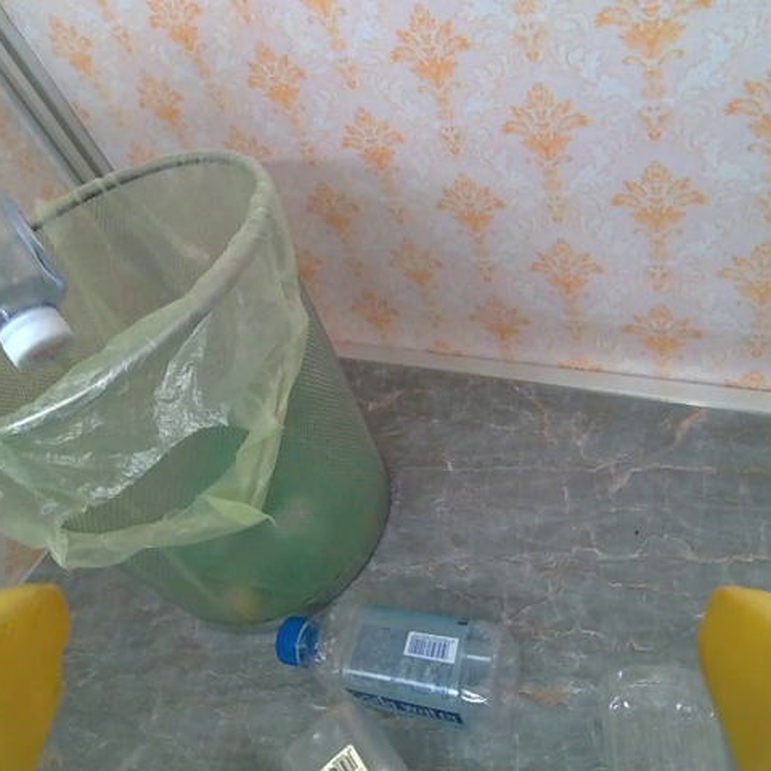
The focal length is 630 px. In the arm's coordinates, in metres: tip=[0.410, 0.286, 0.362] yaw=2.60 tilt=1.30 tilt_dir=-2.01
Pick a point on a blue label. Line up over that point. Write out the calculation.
Blue label: pixel (410, 656)
Going straight down, the gripper lands: below the image
Offset right in the image ≈ -0.083 m
Offset up in the image ≈ 0.121 m
Image right, in the arm's axes = (cos(yaw), sin(yaw)) = (cos(2.60), sin(2.60)) = (-0.857, 0.516)
Image up, in the arm's axes = (-sin(yaw), cos(yaw)) = (-0.516, -0.857)
Move = offset right × image right + offset up × image up = -0.083 × (-0.857, 0.516) + 0.121 × (-0.516, -0.857) = (0.009, -0.147) m
Goal = tip + move = (0.410, 0.286) + (0.009, -0.147) = (0.419, 0.139) m
Length of the move = √(0.009² + (-0.147)²) = 0.147 m
Lined up already (within 0.02 m)? 0.147 ≥ 0.02, so no
